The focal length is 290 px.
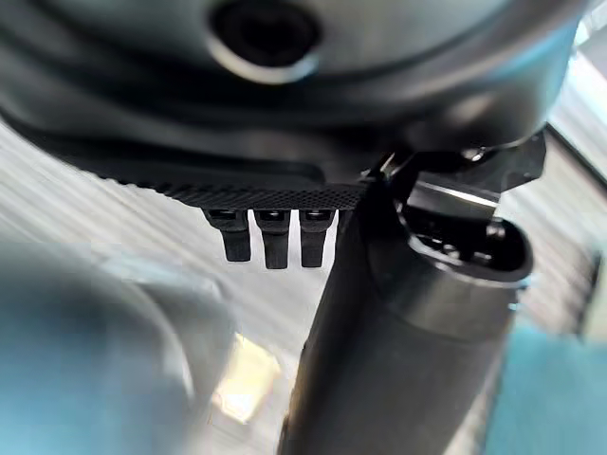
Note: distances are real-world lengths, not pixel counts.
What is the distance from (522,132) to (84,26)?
0.072 m

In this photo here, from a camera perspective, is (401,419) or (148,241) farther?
(148,241)

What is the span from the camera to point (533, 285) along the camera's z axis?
0.767 metres

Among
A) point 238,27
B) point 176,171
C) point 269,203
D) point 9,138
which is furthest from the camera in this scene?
point 9,138

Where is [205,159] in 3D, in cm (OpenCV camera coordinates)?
(-2.3, -1.6, 5.9)

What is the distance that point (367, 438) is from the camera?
7.1 cm

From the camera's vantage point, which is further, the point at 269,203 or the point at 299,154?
the point at 269,203

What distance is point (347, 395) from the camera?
6.9cm

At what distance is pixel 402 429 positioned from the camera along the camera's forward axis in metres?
0.068

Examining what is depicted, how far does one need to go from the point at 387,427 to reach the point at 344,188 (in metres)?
0.059

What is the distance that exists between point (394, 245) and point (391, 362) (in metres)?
0.025

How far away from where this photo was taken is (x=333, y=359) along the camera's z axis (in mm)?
70

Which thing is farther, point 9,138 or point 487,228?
point 9,138

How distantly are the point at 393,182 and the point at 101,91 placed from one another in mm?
56

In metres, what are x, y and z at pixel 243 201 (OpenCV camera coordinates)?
(-0.022, -0.011, 0.085)

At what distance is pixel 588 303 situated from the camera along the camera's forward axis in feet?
2.680

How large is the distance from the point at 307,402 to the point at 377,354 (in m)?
0.031

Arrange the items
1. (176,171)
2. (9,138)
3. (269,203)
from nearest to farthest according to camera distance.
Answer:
(176,171) → (269,203) → (9,138)

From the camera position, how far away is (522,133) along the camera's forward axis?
5.3 cm

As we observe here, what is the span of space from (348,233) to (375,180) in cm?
1.4

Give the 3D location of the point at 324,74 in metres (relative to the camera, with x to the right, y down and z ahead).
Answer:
(0.001, -0.026, 0.046)

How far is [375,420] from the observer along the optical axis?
0.068 meters

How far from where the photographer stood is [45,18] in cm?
3.8
